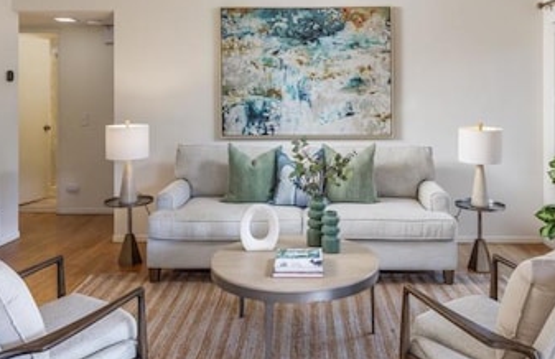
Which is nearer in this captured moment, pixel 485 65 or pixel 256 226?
pixel 256 226

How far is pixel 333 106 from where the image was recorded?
15.6 feet

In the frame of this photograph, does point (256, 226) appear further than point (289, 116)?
No

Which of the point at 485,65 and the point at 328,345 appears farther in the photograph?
the point at 485,65

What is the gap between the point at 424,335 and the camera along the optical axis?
2.11m

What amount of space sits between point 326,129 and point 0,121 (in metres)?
2.94

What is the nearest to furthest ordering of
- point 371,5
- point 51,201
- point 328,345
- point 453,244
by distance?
1. point 328,345
2. point 453,244
3. point 371,5
4. point 51,201

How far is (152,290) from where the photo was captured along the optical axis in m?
3.84

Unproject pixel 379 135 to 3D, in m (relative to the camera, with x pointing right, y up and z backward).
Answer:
(0.94, 0.41, -4.77)

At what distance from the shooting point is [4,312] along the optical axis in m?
1.85

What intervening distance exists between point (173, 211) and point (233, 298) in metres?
0.82

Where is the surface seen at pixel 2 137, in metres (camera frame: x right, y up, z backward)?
(-2.48, 0.40, -4.93)

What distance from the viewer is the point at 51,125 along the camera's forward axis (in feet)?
23.5

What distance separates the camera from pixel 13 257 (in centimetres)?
468

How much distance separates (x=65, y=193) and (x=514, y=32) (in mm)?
5139

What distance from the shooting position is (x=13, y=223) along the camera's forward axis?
17.1ft

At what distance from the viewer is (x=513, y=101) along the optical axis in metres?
4.71

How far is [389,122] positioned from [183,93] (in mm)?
1903

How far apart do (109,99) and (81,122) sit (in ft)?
1.39

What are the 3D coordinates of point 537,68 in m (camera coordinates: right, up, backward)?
(2.39, 1.02, -4.65)

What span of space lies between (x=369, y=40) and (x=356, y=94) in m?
0.50

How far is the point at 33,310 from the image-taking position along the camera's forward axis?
1954 millimetres

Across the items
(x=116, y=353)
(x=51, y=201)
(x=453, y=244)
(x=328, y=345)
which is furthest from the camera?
(x=51, y=201)
